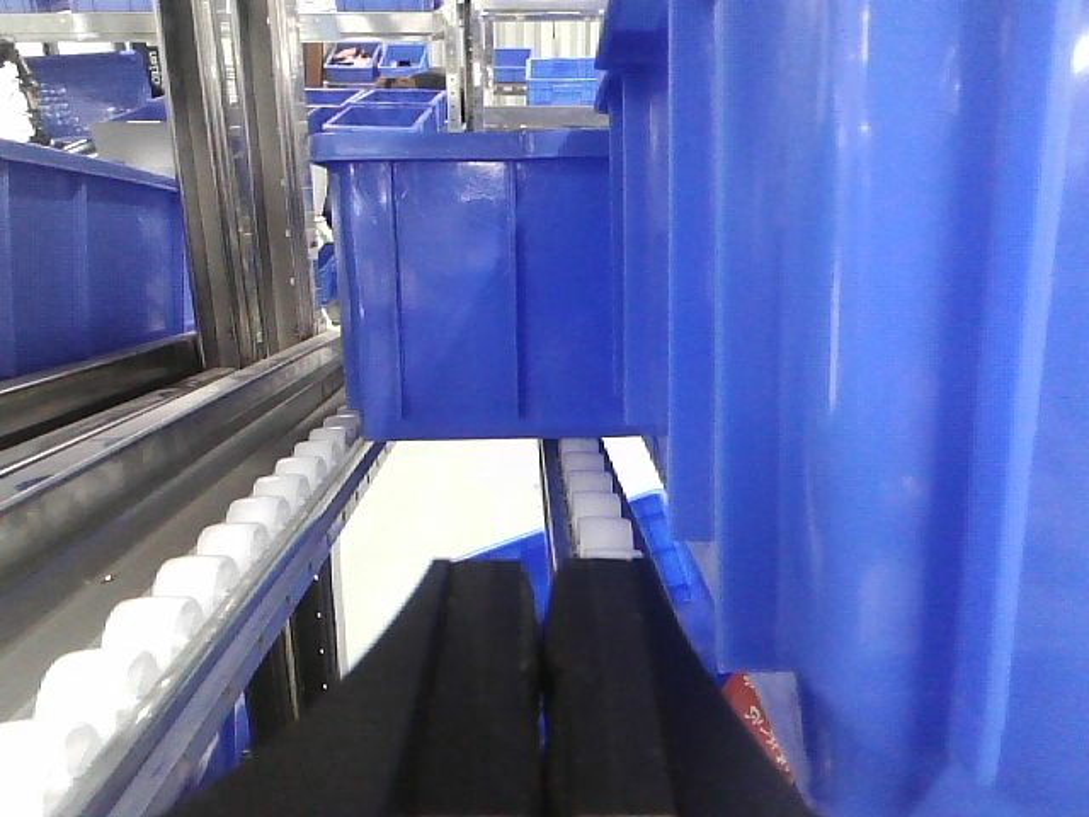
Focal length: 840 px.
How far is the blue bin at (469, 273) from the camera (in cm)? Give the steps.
True size ~ 18.1 cm
Endpoints: (458, 135), (484, 436)
Size in pixels = sqrt((484 - 458)**2 + (436 - 135)**2) = 302 px
Distance = focal length * true size / size in pixels = 840 * 18.1 / 302 = 50.3 cm
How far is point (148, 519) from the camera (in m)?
0.43
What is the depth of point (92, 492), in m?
0.43
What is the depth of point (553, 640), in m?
0.09
